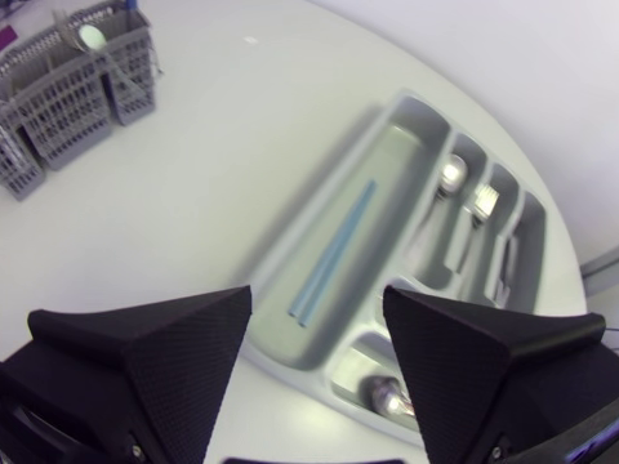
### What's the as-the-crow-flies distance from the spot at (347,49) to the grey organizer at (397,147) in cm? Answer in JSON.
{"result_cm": 24.0}

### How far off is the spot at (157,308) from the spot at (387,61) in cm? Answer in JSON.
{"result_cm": 55.7}

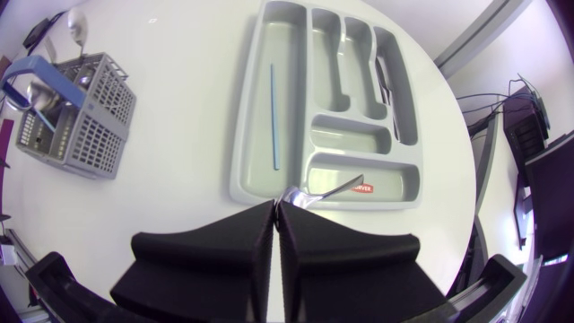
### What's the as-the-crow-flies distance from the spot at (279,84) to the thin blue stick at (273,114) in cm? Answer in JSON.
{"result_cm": 5.6}

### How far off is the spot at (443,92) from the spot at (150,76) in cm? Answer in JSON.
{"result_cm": 66.4}

